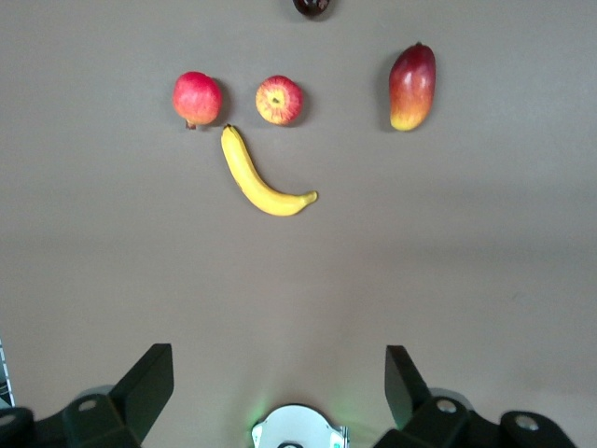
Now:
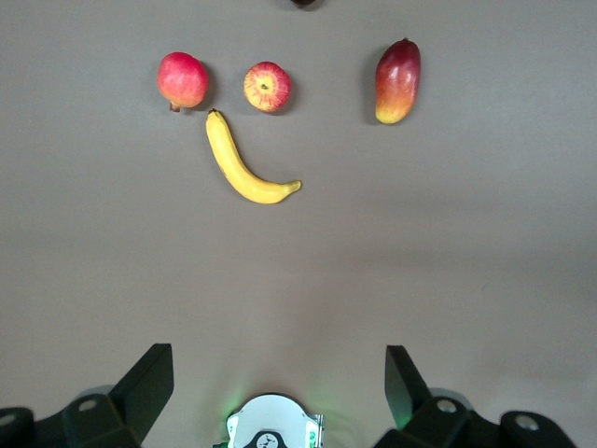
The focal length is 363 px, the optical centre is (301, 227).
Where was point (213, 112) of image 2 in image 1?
[227, 127]
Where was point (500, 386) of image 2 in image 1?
[536, 401]
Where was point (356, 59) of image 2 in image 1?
[369, 66]
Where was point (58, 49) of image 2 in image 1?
[82, 75]
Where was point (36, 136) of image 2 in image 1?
[66, 158]
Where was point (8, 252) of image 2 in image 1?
[45, 267]
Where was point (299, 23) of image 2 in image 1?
[310, 34]
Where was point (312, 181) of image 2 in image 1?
[328, 192]
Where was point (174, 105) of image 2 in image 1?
[190, 123]
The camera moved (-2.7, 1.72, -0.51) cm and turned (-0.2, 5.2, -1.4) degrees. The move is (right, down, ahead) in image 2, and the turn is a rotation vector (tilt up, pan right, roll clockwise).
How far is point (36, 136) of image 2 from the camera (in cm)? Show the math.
Same point in image 1: (66, 158)
Lens distortion: small
With the camera's turn undone = (66, 158) rotated by (0.2, -5.2, 1.4) degrees = (18, 146)
Shift in x = 18 − 36 = -18 px
Pixels from centre = 18 − 301 = -283 px
Depth = (focal length × move right − pixels from centre × move ahead) ÷ shift = (363 × (-2.7) − (-283) × (-0.51)) ÷ (-18) = (-980.1 − 144.33) ÷ (-18) = -1124.43 ÷ (-18) = 62.5 cm
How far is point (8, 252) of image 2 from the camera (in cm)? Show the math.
Same point in image 1: (45, 267)
Lens distortion: small
With the camera's turn undone = (45, 267) rotated by (0.2, -5.2, 1.4) degrees = (-9, 261)
Shift in x = -9 − 8 = -17 px
Pixels from centre = -9 − 301 = -310 px
Depth = (focal length × move right − pixels from centre × move ahead) ÷ shift = (363 × (-2.7) − (-310) × (-0.51)) ÷ (-17) = (-980.1 − 158.1) ÷ (-17) = -1138.2 ÷ (-17) = 67.0 cm
